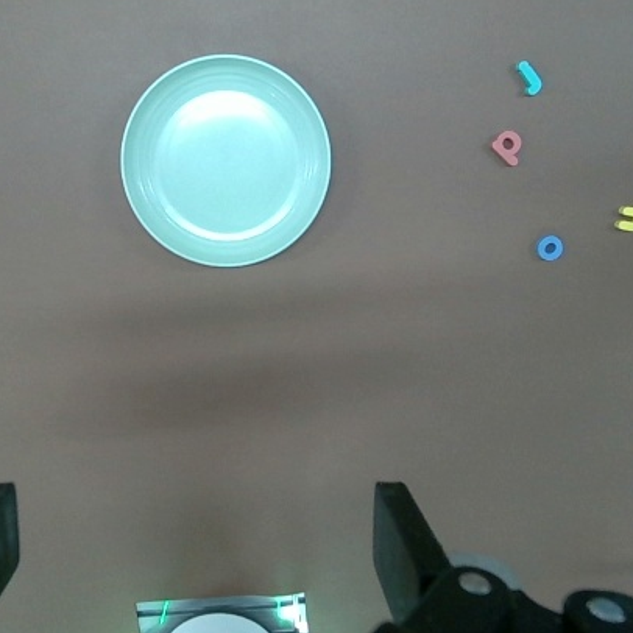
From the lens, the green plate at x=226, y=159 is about 58.3 centimetres away.
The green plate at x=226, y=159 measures 19.8 centimetres across.
